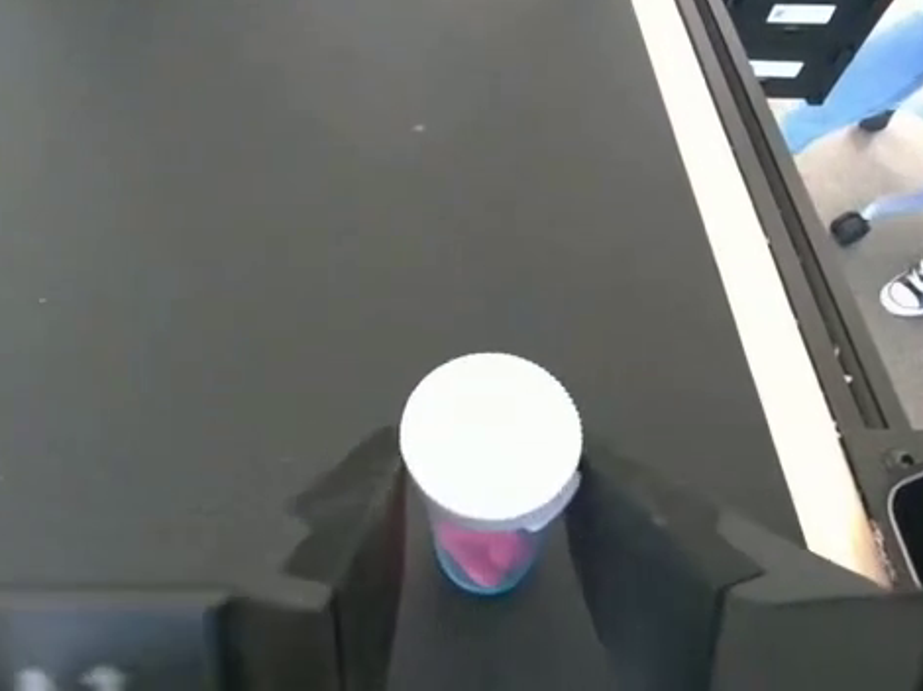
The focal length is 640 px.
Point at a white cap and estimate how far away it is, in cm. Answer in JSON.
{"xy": [489, 423], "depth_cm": 9.4}
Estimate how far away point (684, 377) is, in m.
0.170
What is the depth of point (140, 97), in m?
0.218
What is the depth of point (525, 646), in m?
0.134
